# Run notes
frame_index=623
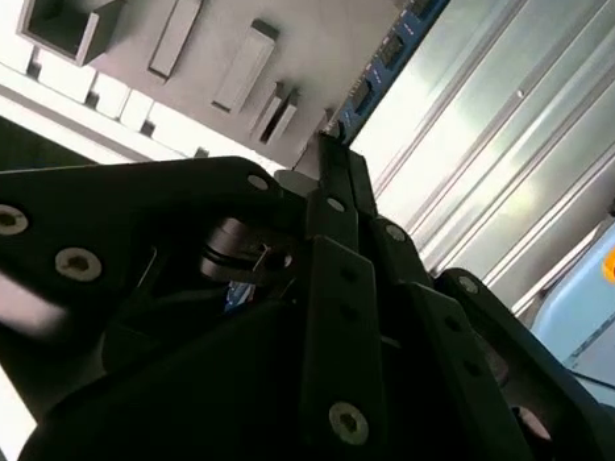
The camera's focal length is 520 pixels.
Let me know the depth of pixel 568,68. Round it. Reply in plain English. 32 centimeters.
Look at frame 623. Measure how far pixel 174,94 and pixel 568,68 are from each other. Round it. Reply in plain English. ~25 centimeters
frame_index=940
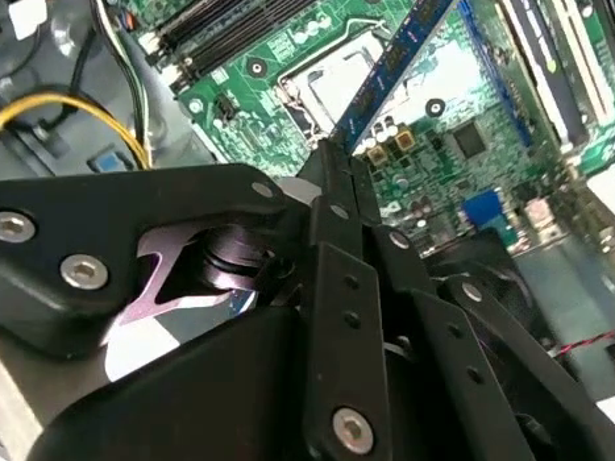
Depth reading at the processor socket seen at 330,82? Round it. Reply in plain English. The depth is 29 centimeters.
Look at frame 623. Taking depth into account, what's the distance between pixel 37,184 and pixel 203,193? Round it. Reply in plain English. Approximately 3 centimeters.
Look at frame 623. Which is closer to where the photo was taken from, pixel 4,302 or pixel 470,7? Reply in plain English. Pretty sure it's pixel 4,302.
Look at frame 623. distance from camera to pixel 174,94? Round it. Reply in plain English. Roughly 33 centimeters from the viewpoint.
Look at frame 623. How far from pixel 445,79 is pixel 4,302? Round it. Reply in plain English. About 30 centimeters.
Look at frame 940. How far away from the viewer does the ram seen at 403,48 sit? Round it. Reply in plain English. I'd say 17 centimeters.
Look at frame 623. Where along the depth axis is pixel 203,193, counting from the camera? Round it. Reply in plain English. Maybe 10 centimeters.
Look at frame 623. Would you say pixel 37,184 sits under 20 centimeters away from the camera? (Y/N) Y
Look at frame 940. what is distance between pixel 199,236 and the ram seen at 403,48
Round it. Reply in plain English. About 10 centimeters.
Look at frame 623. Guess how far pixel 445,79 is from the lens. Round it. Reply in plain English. 32 centimeters.
